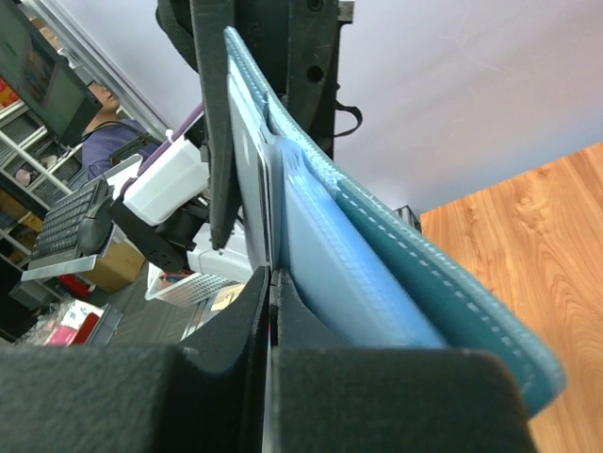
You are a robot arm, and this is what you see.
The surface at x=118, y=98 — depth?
Maybe 27.7 inches.
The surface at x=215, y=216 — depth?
Maybe 6.8 inches.
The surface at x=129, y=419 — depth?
Maybe 1.2 inches.
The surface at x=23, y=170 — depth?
Maybe 150.7 inches.
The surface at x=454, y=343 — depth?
Maybe 3.1 inches.
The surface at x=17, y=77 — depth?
Maybe 26.5 inches.
